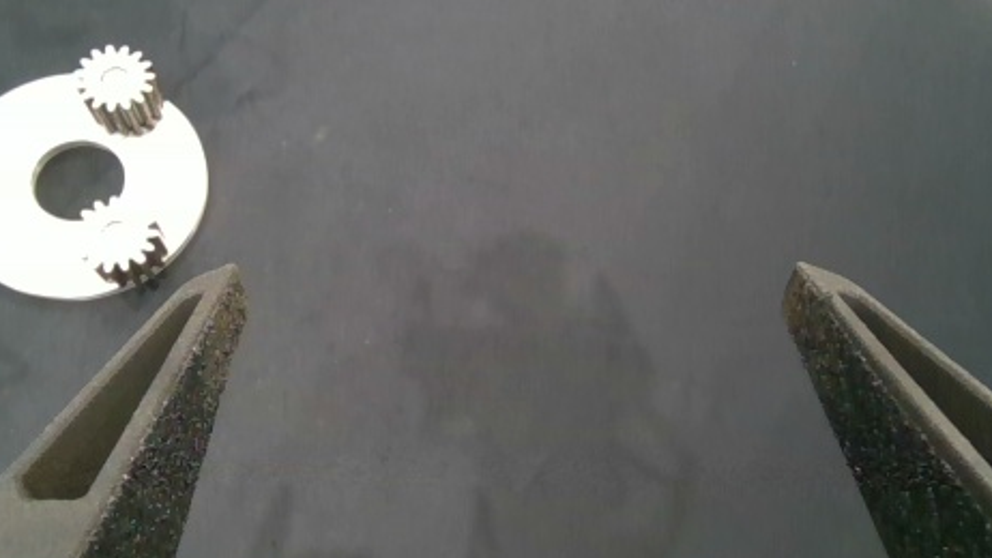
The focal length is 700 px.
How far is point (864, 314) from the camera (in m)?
0.107
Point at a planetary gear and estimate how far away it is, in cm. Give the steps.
Position in the image: (127, 252)
Edges: (89, 251), (159, 231)
Size in the image = √((159 - 89)² + (251 - 231)²) = 73 px
True size ≈ 3.6 cm
Distance from the camera = focal length · true size / size in the image = 700 · 3.6 / 73 = 34.5 cm
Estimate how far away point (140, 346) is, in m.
0.098
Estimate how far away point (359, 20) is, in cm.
45.3
